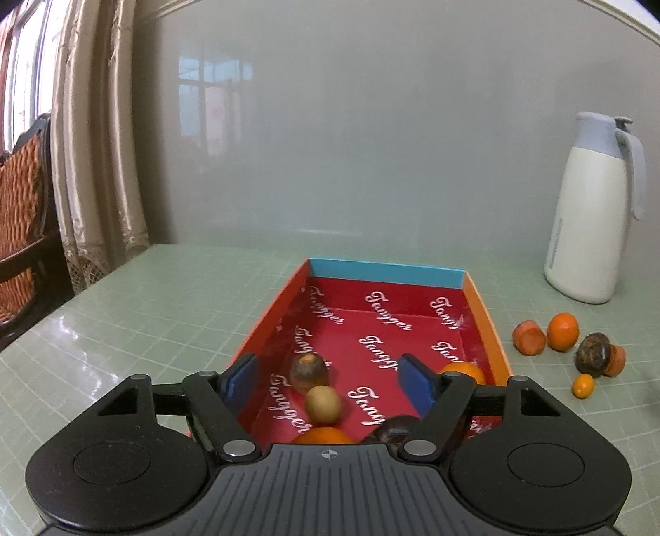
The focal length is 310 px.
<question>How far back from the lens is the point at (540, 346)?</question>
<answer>24.3 centimeters.</answer>
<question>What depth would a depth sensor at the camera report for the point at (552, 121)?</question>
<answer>34.2 centimeters.</answer>
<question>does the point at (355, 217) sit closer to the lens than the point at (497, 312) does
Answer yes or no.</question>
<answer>No.</answer>
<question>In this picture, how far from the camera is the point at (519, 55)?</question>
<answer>31.0 centimeters.</answer>
